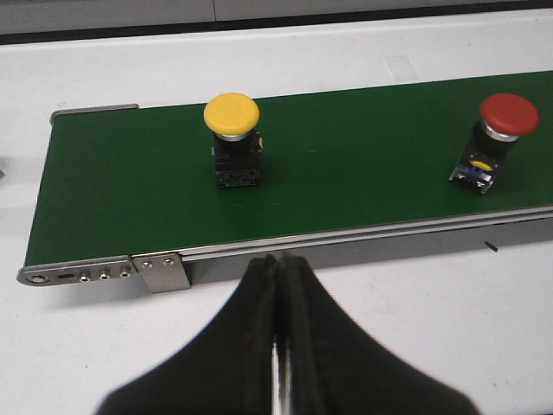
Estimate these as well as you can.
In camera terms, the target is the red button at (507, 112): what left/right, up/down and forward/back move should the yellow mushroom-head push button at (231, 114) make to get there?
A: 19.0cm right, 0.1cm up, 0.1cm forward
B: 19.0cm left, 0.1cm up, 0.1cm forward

A

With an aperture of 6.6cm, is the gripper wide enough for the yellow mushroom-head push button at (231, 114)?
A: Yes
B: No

A

